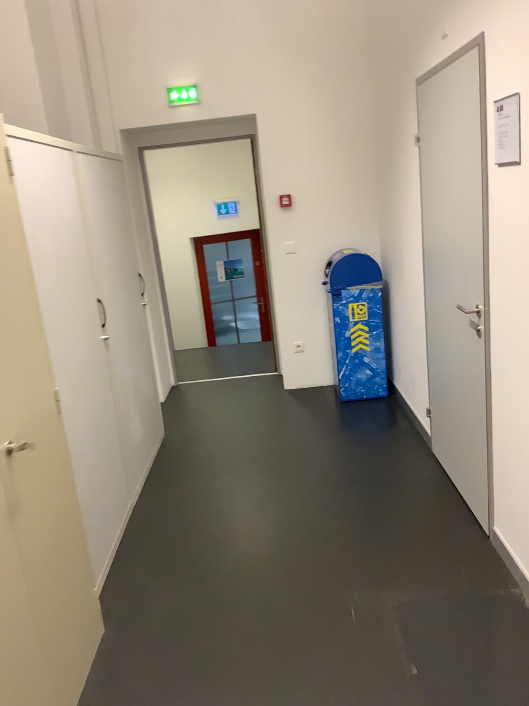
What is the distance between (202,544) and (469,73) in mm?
2267

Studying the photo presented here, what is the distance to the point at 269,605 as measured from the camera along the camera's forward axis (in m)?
2.42

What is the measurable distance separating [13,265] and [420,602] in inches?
73.6

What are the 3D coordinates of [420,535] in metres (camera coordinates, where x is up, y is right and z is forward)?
(-0.82, 0.70, 2.77)

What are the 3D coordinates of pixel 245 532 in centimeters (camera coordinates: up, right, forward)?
(-86, -9, 295)

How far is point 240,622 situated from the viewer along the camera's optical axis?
2336 mm

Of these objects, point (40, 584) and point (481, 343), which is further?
point (481, 343)

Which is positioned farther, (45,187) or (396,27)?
(396,27)

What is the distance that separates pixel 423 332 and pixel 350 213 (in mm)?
1666

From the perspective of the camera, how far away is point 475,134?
232 cm

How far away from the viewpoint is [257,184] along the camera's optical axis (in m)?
4.63

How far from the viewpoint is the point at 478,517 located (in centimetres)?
275

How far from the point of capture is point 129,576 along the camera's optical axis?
2.68 metres

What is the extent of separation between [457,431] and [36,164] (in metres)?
2.19

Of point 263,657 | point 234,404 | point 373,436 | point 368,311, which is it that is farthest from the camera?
point 234,404

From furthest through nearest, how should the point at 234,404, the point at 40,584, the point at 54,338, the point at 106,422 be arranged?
the point at 234,404 > the point at 106,422 > the point at 54,338 > the point at 40,584

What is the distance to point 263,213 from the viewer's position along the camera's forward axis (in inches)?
185

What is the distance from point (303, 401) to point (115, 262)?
5.88ft

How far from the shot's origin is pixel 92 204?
3.20 metres

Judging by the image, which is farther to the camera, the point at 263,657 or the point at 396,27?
the point at 396,27

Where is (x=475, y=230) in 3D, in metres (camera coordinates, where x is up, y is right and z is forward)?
(0.49, 0.85, 2.49)

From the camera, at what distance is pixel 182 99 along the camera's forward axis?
14.6ft

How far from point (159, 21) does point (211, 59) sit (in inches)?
17.4
